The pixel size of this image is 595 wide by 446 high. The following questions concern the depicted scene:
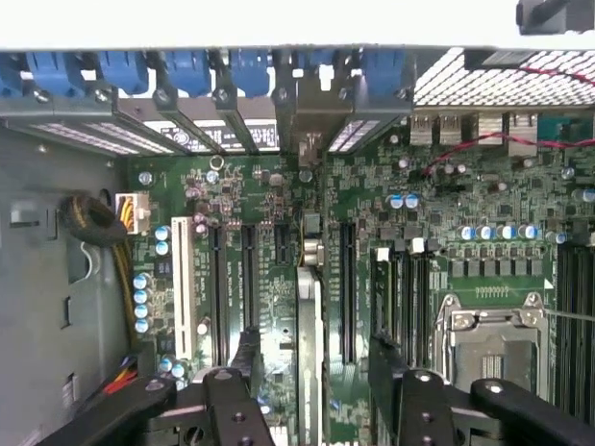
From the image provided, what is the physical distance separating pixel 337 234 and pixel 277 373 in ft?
0.32

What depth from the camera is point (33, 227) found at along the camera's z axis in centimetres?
15.8

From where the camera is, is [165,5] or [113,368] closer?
[165,5]

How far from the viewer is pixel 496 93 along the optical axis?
181mm

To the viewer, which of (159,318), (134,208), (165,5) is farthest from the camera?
(159,318)

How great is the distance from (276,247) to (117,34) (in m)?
0.17

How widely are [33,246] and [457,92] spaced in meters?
0.20

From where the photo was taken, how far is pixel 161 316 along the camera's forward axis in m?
0.24

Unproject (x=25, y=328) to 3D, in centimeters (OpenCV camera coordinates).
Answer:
(-11.1, 4.3, 15.3)

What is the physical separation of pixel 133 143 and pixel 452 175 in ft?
0.61

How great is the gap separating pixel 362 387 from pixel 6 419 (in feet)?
0.61

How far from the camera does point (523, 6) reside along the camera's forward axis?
9.0cm

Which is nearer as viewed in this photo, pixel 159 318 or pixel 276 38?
pixel 276 38

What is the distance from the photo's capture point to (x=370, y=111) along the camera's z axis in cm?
13.1

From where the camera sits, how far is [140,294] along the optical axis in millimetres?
232

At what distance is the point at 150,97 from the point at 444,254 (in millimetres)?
195

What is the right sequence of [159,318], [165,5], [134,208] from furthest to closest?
[159,318] → [134,208] → [165,5]

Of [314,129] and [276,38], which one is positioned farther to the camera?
[314,129]

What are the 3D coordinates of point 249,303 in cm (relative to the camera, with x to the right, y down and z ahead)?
(-3.1, 5.1, 24.1)

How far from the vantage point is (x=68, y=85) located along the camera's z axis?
118 mm

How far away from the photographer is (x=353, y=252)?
23.9 centimetres

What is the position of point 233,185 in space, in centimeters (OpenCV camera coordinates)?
(-4.0, -2.3, 23.9)

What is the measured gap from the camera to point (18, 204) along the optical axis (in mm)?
150
